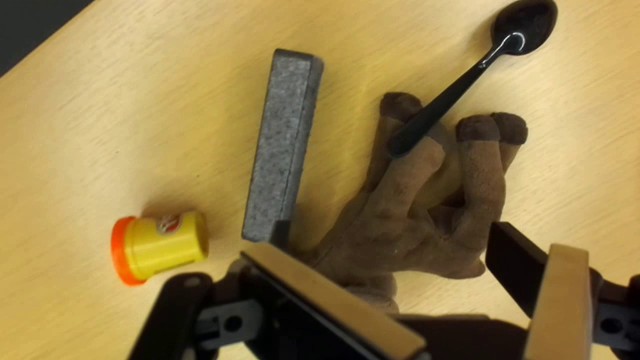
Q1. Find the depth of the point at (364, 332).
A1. 0.078 m

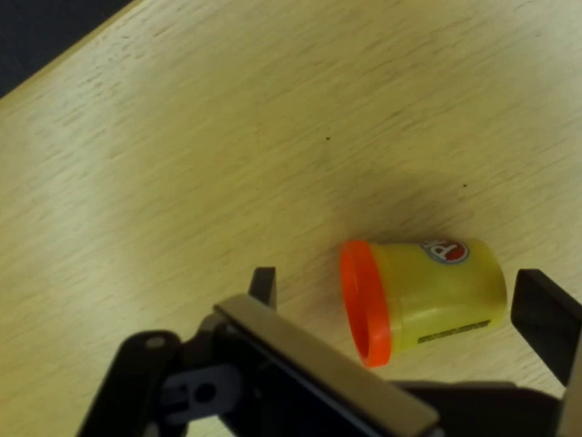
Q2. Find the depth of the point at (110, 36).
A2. 0.190 m

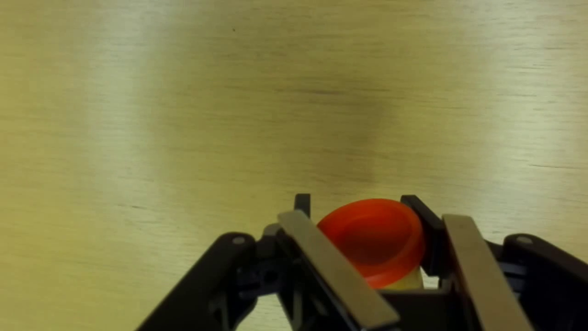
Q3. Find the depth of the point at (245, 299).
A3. 0.112 m

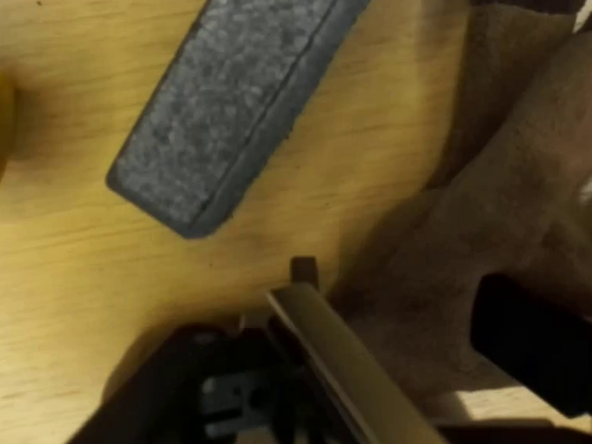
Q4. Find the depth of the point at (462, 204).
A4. 0.156 m

